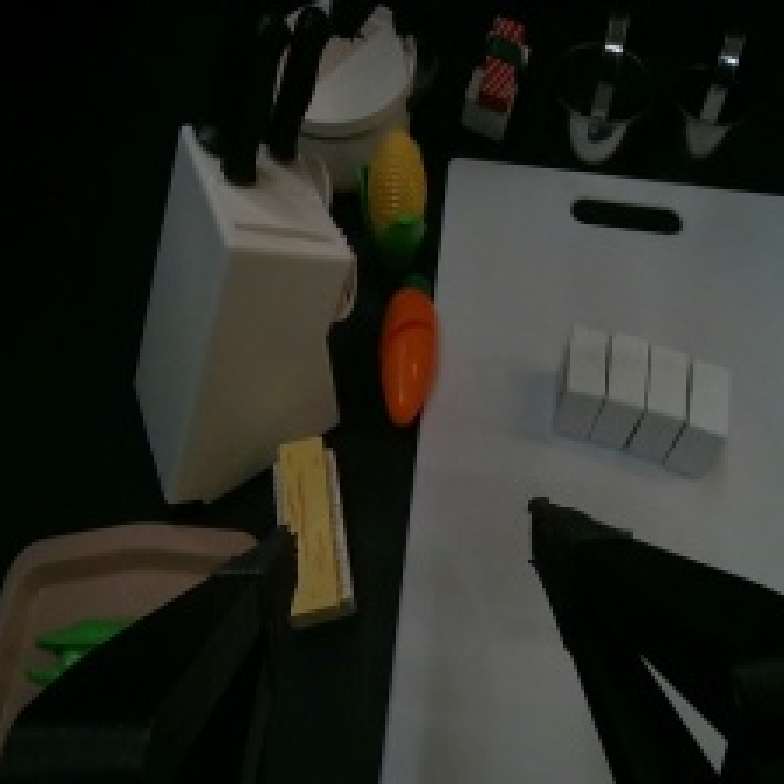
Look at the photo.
Q: Is the breadth of the carrot smaller than 0.93 inches?
1. Yes
2. No
A: 2
Q: Between the white cutting board at (572,736) and the yellow stick at (313,526), how far is it?
1. 6.0 inches
2. 3.2 inches
A: 1
Q: Any idea how far the block at (236,299) is from the tray at (43,596)?
1. 6.9 inches
2. 11.2 inches
A: 1
Q: Depth reading at the carrot?
1. 4.5 inches
2. 7.6 inches
3. 12.9 inches
4. 2.6 inches
A: 3
